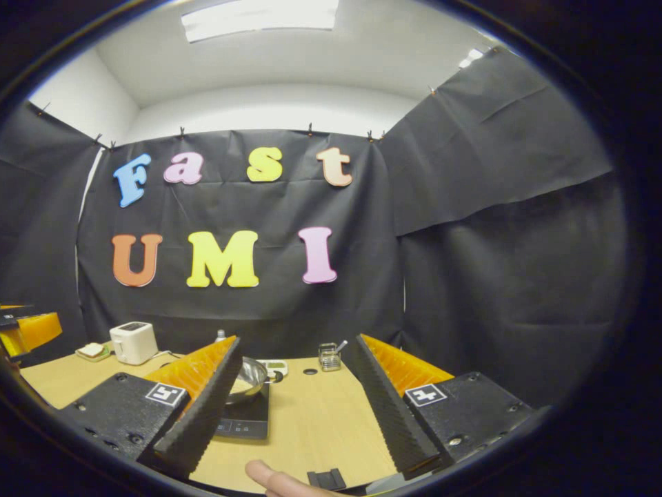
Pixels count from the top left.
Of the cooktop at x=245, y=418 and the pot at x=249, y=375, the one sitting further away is the pot.
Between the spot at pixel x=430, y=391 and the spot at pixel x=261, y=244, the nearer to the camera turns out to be the spot at pixel x=430, y=391.
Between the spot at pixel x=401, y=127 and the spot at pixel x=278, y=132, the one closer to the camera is the spot at pixel x=401, y=127.
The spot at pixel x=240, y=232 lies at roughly 1.053 meters from the camera.
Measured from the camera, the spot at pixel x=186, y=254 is 0.940 meters away.
